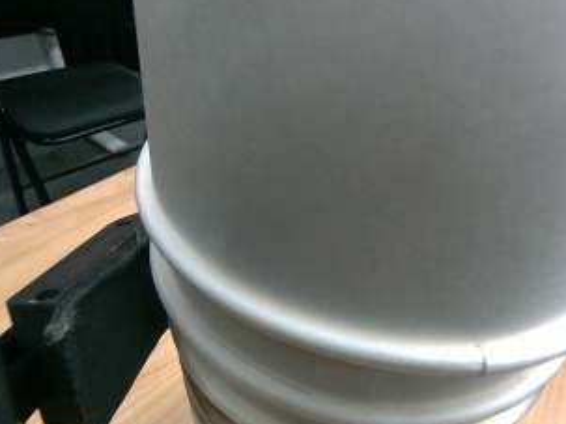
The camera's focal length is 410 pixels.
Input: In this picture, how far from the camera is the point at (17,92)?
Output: 112.7 cm.
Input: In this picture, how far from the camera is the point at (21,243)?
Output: 43.0 cm.
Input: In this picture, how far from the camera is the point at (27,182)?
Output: 152.3 cm.
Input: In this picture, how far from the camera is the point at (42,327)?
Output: 6.5 cm.
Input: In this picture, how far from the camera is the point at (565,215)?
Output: 3.7 cm.
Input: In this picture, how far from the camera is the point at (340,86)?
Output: 3.4 cm.
